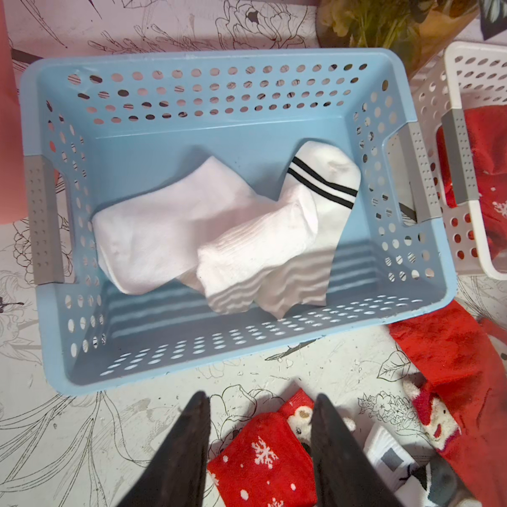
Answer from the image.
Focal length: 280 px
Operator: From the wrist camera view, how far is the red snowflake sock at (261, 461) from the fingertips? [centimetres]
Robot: 18.3 centimetres
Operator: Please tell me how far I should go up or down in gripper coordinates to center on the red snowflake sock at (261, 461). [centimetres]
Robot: 16.7 centimetres down
